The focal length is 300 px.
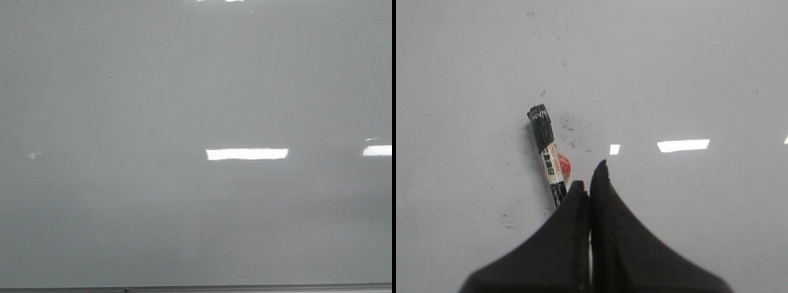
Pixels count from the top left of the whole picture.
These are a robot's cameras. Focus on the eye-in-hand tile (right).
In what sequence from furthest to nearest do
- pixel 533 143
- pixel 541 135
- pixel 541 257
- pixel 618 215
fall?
pixel 533 143
pixel 541 135
pixel 618 215
pixel 541 257

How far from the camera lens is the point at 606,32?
0.35m

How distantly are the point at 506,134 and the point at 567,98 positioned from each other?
0.08 m

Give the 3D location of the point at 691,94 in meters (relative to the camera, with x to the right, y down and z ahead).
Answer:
(0.112, -0.043, 0.340)

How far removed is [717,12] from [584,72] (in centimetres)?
17.0

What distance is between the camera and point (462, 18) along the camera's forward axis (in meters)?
0.35

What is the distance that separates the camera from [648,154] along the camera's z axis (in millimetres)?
330

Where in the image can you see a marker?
[547, 156]

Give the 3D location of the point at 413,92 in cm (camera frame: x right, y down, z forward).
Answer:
(-19.9, -4.5, 33.7)

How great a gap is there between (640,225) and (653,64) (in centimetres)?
28.4

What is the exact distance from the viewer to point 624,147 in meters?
0.33

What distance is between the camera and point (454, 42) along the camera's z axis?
0.35 meters

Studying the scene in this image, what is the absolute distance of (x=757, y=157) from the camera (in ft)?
1.07

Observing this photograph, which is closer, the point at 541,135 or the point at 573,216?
the point at 573,216

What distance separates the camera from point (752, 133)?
331mm

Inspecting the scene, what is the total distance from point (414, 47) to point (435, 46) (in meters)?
0.02

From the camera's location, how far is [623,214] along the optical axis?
0.09 m

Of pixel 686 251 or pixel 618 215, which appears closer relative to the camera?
pixel 618 215
